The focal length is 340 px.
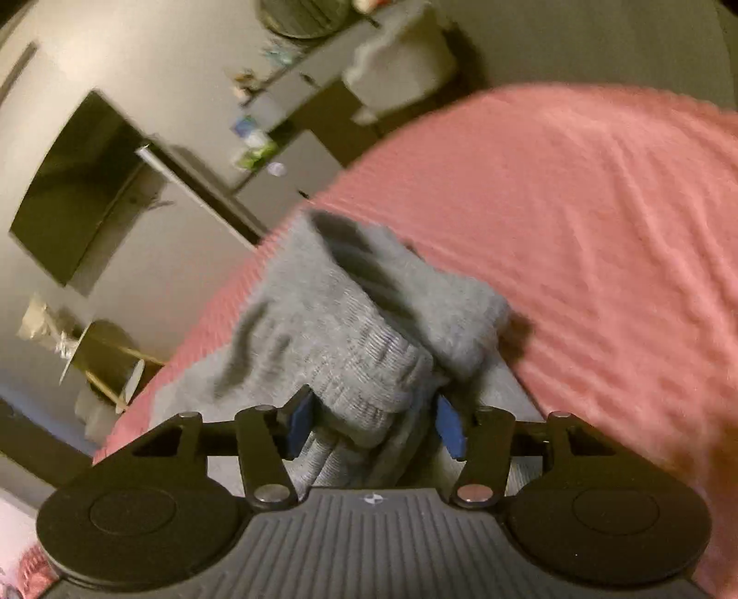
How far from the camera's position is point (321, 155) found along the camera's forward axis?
131.0 centimetres

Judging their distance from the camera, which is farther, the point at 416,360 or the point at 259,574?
the point at 416,360

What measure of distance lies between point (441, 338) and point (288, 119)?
1.407 m

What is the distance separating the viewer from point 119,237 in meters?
1.537

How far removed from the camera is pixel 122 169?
4.306 feet

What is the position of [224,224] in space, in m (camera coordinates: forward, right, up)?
(1.475, -0.706, 0.430)

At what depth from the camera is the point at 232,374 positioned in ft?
0.596

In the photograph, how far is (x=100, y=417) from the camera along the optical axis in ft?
5.230

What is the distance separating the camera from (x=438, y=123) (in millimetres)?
426

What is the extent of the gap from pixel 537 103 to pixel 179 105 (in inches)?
66.14

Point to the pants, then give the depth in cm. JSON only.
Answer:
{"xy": [369, 368], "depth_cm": 13.2}

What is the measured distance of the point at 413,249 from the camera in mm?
281

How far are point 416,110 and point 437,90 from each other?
0.131 m

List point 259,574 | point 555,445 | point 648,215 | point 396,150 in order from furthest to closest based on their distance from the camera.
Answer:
point 396,150, point 648,215, point 555,445, point 259,574

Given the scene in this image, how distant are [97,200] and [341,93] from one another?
139.9cm

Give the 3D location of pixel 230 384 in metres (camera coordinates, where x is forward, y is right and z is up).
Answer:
(0.182, -0.082, -0.040)

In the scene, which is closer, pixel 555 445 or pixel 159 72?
pixel 555 445

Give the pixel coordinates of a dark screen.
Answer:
[79, 184]

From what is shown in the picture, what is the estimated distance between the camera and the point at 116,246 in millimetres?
1552
